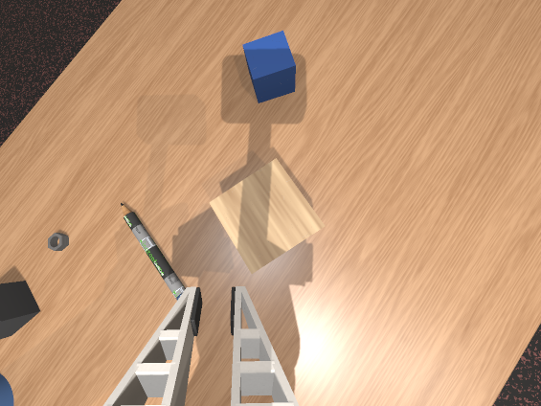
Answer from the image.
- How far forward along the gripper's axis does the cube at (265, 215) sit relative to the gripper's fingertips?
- 0.07 m
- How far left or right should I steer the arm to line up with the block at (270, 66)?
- right by 0.04 m
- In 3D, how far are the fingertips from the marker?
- 0.14 m
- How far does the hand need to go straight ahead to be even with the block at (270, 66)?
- 0.17 m
